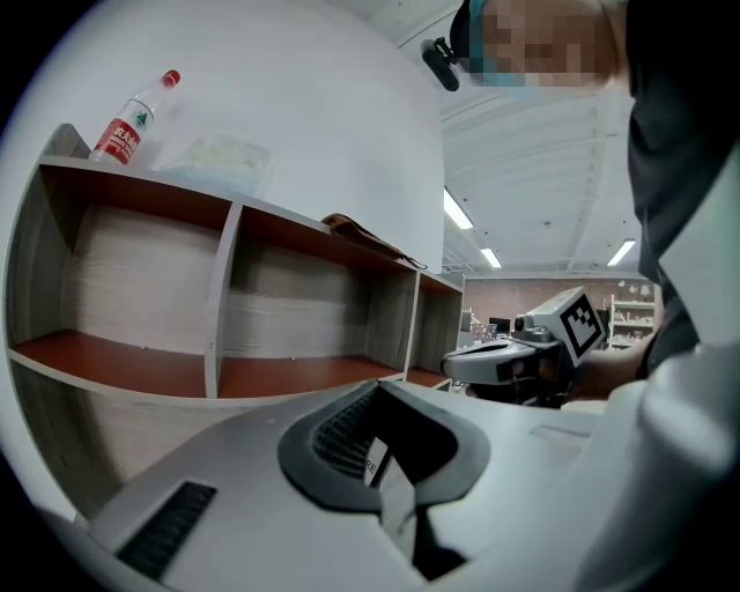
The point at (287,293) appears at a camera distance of 309 mm.
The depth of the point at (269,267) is 286 mm.
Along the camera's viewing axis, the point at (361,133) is 402 mm out.
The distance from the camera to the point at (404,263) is 312 mm.
